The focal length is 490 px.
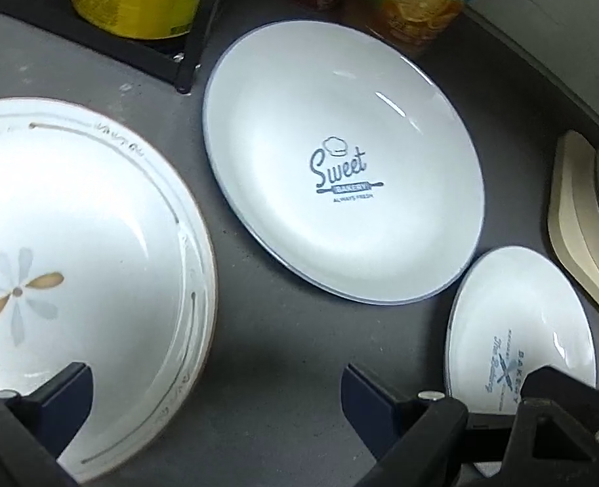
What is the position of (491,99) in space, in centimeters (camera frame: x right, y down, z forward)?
(18.4, -13.4, 42.4)

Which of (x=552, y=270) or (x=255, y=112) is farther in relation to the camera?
(x=552, y=270)

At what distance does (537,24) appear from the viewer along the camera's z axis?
38.2 cm

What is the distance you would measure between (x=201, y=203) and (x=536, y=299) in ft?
0.84

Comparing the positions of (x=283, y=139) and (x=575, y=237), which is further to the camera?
(x=575, y=237)

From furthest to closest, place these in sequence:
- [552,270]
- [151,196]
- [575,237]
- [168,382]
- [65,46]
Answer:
[575,237]
[552,270]
[65,46]
[151,196]
[168,382]

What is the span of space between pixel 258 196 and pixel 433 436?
21.0cm

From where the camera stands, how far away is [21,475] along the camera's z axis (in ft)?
0.20

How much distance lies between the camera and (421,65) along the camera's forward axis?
39.7cm

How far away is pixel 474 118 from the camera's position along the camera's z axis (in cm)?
40.2

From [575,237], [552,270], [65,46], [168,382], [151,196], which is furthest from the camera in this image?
[575,237]

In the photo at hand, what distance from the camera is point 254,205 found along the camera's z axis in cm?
27.2

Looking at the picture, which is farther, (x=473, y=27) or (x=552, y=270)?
(x=473, y=27)

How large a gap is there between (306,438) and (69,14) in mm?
289

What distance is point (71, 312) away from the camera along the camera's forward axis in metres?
0.22

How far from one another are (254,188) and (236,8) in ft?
0.52

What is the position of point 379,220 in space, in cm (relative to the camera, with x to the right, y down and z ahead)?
(5.2, -1.5, 31.6)

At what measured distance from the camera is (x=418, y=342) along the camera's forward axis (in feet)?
1.00

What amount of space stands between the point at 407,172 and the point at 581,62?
0.25m

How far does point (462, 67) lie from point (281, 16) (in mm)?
181

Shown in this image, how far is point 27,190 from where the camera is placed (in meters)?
0.23

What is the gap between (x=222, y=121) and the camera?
10.48 inches

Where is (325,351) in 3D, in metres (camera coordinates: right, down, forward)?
(0.016, 0.061, 0.277)
